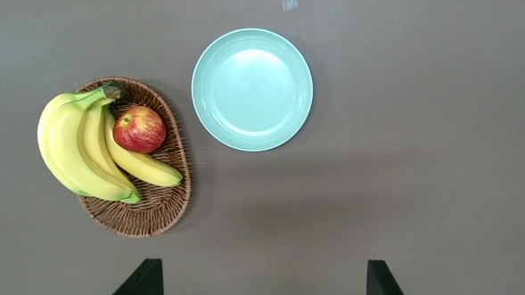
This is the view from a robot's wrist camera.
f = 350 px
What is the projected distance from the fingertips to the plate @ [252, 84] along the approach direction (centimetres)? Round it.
About 42 cm, forward only.
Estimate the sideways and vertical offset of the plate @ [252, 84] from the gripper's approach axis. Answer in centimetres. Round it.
Move 5 cm left and 11 cm up.
